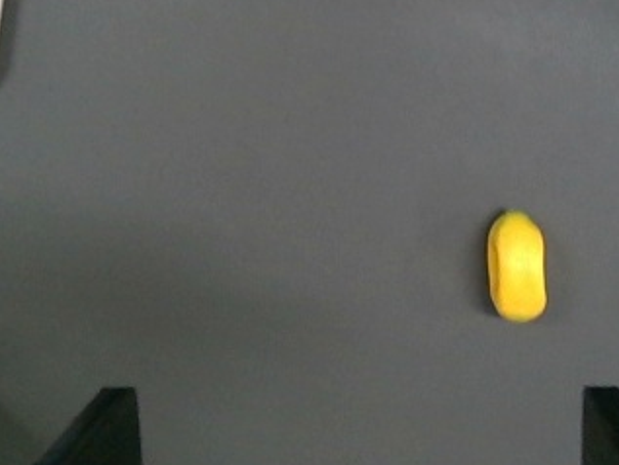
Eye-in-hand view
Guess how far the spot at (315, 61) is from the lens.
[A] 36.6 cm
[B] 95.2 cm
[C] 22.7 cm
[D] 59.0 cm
[D]
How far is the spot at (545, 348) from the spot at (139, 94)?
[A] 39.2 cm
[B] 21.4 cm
[A]
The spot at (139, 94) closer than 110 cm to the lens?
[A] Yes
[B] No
[A]
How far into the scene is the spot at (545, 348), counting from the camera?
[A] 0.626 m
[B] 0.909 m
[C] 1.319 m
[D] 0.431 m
[A]
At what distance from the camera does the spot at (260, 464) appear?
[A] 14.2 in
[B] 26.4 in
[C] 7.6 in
[B]
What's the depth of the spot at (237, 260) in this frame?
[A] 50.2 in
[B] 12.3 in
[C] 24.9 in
[C]
